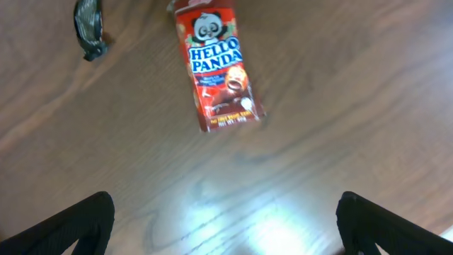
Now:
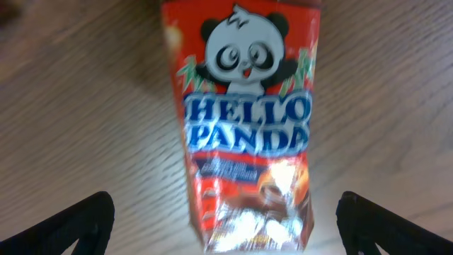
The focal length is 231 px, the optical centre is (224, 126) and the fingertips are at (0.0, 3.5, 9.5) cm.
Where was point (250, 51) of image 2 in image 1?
[210, 26]
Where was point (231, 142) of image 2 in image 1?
[210, 66]
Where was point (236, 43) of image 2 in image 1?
[204, 25]
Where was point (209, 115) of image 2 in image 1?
[200, 57]
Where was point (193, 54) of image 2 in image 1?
[189, 33]
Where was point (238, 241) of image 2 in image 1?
[224, 120]
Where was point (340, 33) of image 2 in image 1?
[249, 16]
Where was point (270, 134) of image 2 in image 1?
[224, 56]
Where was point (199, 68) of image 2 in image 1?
[193, 37]
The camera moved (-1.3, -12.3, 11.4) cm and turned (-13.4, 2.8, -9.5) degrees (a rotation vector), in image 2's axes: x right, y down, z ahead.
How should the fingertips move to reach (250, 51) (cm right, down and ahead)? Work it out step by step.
In image 1: (210, 26)
Lens distortion: small
With the camera's turn undone = (210, 26) rotated by (13.4, -2.8, 9.5) degrees = (220, -49)
Parallax in y = -49 - 51 = -100 px
Pixels from centre = -49 - 126 = -175 px
Depth = (focal length * move down - pixels from centre * move ahead) / parallax = (231 * (-12.3) - (-175) * 11.4) / (-100) = (-2841.3 - (-1995)) / (-100) = -846.3 / (-100) = 8.5 cm
Right of the camera = (x - centre x) * depth / focal length = (250 - 224) * 8.5 / 231 = 1.0 cm
Down from the camera = (y - centre y) * depth / focal length = (51 - 126) * 8.5 / 231 = -2.8 cm
From the fingertips = (right, down, depth) - fingertips = (1.0, -2.8, 8.5) - (0.0, 3.5, 9.5) = (1.0, -6.3, -1.0) cm
Is that point where the fingertips would close? no
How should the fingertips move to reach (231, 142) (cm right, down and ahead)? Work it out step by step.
In image 1: (210, 66)
Lens distortion: small
With the camera's turn undone = (210, 66) rotated by (13.4, -2.8, 9.5) degrees = (213, 1)
Parallax in y = 1 - 142 = -141 px
Pixels from centre = 1 - 126 = -125 px
Depth = (focal length * move down - pixels from centre * move ahead) / parallax = (231 * (-12.3) - (-125) * 11.4) / (-141) = (-2841.3 - (-1425)) / (-141) = -1416.3 / (-141) = 10.0 cm
Right of the camera = (x - centre x) * depth / focal length = (231 - 224) * 10.0 / 231 = 0.3 cm
Down from the camera = (y - centre y) * depth / focal length = (142 - 126) * 10.0 / 231 = 0.7 cm
From the fingertips = (right, down, depth) - fingertips = (0.3, 0.7, 10.0) - (0.0, 3.5, 9.5) = (0.3, -2.8, 0.5) cm
Is that point where the fingertips would close? no
